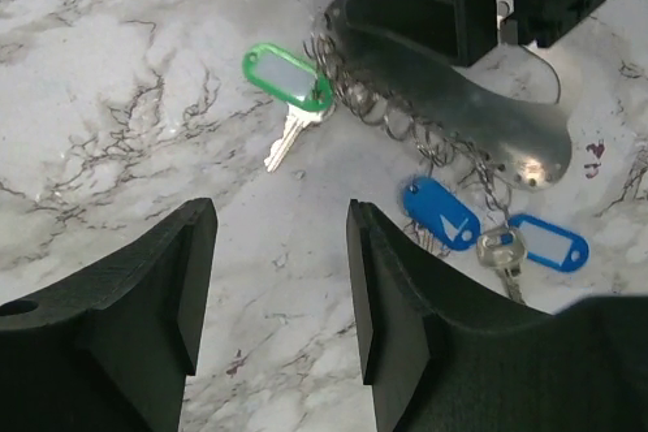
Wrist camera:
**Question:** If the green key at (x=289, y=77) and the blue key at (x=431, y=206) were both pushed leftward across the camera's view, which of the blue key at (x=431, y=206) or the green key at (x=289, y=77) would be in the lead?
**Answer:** The green key.

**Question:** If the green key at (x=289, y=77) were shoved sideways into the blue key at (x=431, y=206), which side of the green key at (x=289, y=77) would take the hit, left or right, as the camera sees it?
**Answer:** Right.

